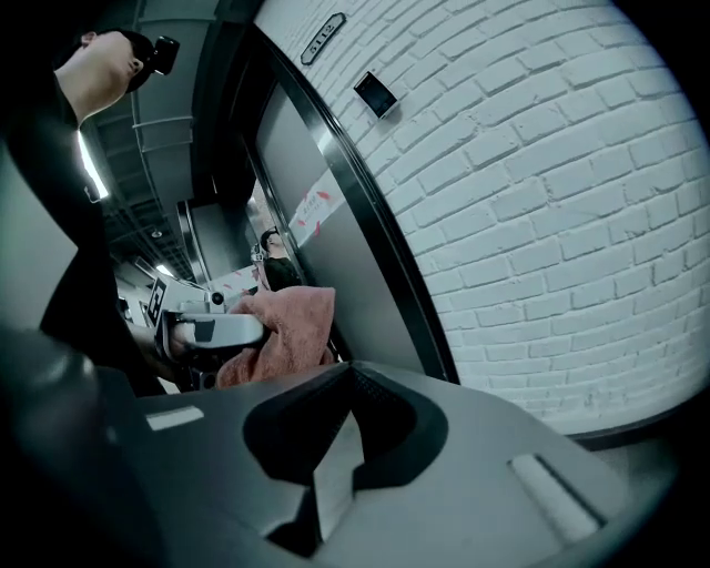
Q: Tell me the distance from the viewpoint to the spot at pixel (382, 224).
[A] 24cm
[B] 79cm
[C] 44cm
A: C
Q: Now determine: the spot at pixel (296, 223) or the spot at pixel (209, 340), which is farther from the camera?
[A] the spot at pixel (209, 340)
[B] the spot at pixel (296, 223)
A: B
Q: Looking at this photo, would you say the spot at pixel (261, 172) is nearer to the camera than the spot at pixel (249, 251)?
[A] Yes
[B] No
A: A
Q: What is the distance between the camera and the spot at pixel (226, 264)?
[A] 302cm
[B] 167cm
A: B
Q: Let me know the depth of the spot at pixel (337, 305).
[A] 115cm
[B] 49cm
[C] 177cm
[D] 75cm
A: A
